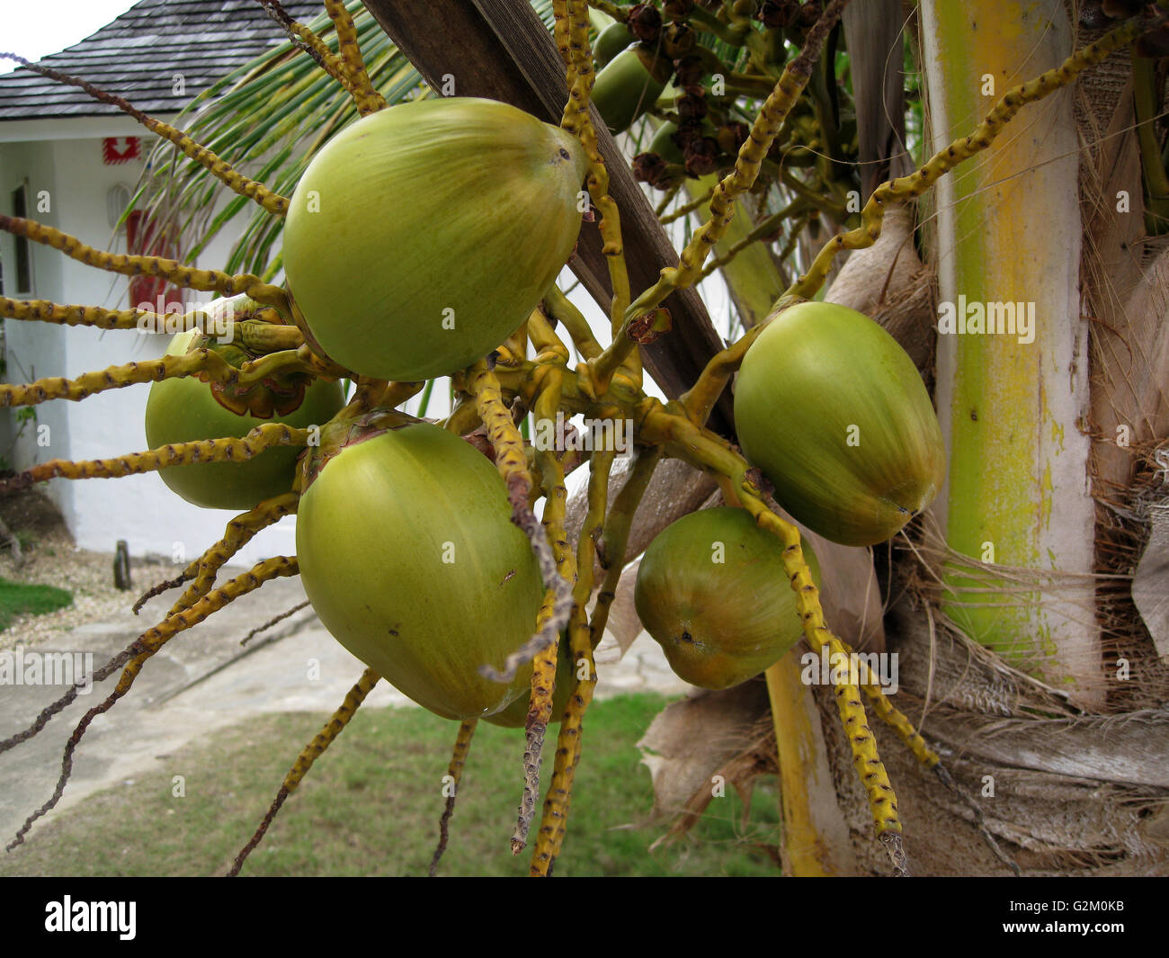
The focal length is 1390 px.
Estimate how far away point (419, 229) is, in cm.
97.2
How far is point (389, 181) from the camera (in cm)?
96.9
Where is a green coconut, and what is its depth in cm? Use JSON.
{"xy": [420, 567], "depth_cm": 99.8}
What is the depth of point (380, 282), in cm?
97.9
